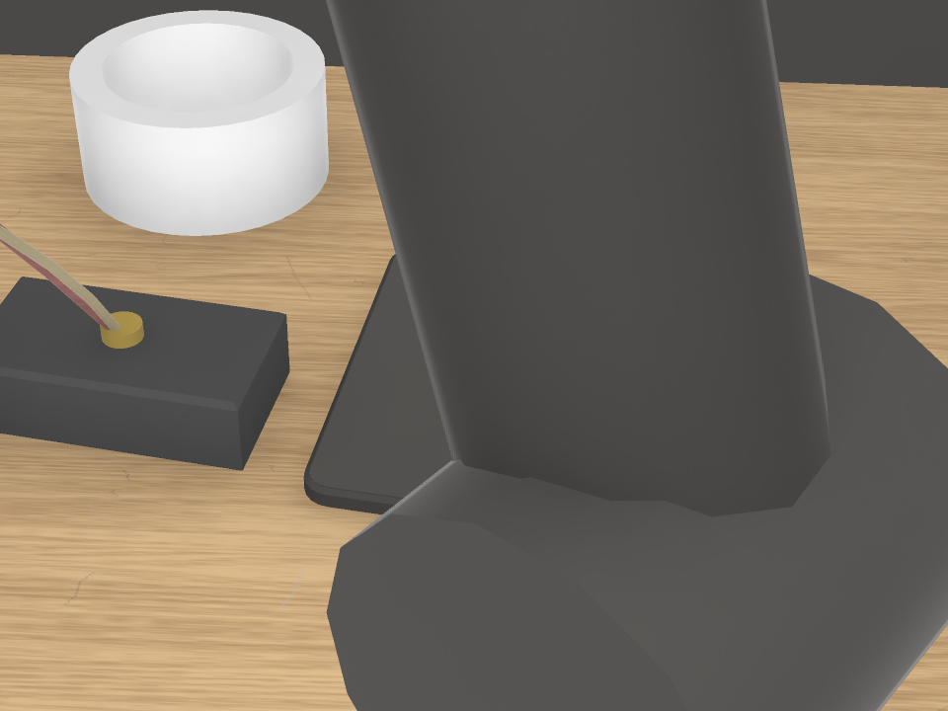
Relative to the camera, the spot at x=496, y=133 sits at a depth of 235 millimeters.
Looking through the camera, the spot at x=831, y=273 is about 611 millimeters away.
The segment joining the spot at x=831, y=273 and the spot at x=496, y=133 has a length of 399 millimeters.
